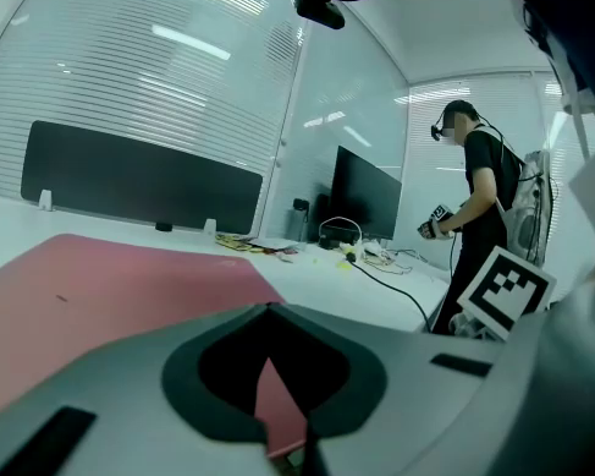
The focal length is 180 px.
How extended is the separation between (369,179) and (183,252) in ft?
2.88

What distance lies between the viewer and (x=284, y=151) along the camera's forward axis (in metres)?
0.71

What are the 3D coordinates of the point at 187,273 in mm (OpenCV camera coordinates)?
(-195, 69, 295)

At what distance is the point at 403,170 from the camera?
153.8 cm

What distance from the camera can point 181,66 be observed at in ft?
1.23

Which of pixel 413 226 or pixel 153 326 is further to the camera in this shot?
pixel 413 226

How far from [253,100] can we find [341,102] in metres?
0.55

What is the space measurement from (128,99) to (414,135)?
204.5 cm

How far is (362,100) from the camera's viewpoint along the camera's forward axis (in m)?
0.97

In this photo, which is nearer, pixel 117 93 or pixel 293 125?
pixel 117 93

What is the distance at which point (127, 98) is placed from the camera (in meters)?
0.31

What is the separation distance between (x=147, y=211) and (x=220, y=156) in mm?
309

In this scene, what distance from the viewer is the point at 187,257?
0.36m

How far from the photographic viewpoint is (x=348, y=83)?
2.836 feet

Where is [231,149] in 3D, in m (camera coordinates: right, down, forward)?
(-0.231, -0.316, 0.582)

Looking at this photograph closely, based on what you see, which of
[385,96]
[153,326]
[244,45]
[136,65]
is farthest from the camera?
[385,96]

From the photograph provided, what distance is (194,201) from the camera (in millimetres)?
522

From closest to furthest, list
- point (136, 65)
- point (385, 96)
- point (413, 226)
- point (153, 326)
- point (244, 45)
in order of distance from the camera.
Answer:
point (153, 326)
point (136, 65)
point (244, 45)
point (385, 96)
point (413, 226)

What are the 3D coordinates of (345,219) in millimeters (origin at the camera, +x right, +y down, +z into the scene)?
(216, -80, 829)

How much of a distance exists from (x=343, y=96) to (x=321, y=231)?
0.77m

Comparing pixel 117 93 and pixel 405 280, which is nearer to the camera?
pixel 117 93

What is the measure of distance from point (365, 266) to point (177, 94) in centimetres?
93.4

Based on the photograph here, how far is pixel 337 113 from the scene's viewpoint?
86.3cm
